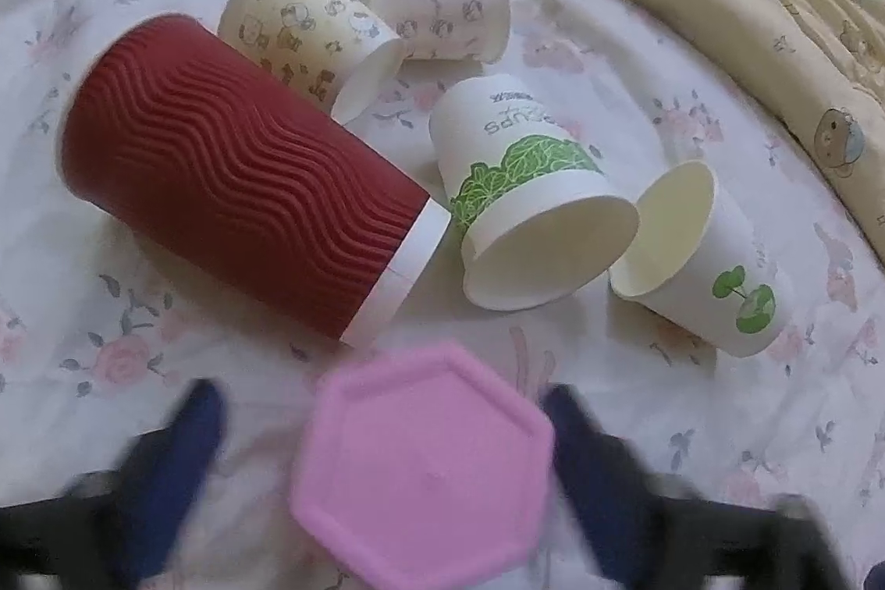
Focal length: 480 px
Measured across, the red ribbed cup at x=183, y=140 comes to 7 cm.
In this image, the depth of the pink hexagonal cup at x=422, y=470 is roughly 8 cm.
The distance from the camera to the red ribbed cup at x=183, y=140 is 14 cm.
